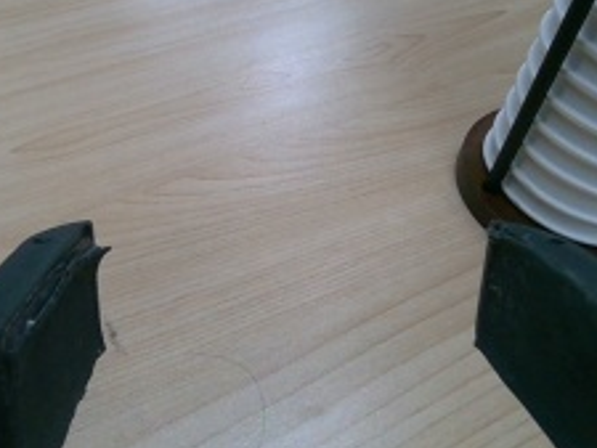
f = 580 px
What's the camera's distance to point (396,35)? 37.1 centimetres
distance point (301,123) and point (157,35) 11.5 centimetres
Could you estimate how far point (391,149) is from the camera? 30.0 centimetres
